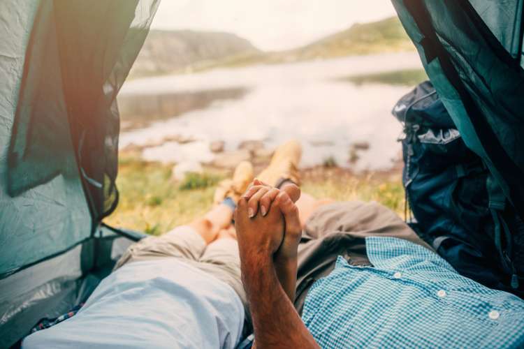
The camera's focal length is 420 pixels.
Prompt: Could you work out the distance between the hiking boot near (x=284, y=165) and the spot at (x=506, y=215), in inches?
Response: 38.7 in.

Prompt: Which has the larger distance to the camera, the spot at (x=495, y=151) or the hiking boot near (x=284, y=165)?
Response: The hiking boot near (x=284, y=165).

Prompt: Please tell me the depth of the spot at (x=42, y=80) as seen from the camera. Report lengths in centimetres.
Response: 143.6 cm.

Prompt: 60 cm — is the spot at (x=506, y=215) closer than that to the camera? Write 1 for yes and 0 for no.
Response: 0

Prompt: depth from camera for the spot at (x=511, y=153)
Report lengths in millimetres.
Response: 1245 mm.

